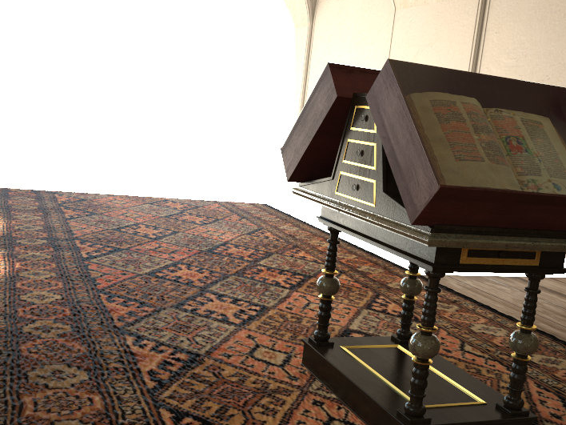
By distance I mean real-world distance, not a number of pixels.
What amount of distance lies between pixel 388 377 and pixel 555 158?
1.59 meters

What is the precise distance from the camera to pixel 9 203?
981cm

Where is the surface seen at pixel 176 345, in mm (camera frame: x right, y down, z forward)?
(-724, 902, 4820)

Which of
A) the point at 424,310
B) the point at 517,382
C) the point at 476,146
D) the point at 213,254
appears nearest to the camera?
the point at 476,146

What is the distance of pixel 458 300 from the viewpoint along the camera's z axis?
7012 mm

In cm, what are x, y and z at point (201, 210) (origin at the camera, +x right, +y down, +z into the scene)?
(-128, -2, 1112)

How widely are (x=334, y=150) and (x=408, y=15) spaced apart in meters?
11.6

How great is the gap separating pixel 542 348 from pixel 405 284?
1678 millimetres

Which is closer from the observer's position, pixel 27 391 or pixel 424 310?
pixel 424 310

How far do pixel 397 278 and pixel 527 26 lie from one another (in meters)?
6.15

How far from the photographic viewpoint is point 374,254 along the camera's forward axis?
354 inches

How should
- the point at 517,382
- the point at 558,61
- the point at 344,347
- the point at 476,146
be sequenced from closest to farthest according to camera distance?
1. the point at 476,146
2. the point at 517,382
3. the point at 344,347
4. the point at 558,61

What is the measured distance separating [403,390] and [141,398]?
4.77 feet

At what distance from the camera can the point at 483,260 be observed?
3.46 meters

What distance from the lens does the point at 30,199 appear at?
10.3 m

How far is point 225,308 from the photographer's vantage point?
5830mm

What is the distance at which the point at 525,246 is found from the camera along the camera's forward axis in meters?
3.35

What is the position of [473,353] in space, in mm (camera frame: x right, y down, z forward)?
(1454, 1073, 5335)

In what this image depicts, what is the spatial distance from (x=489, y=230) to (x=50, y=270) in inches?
175

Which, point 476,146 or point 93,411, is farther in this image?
point 93,411

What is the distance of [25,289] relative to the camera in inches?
228

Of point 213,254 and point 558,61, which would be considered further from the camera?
point 558,61

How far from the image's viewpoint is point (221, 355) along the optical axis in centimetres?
472
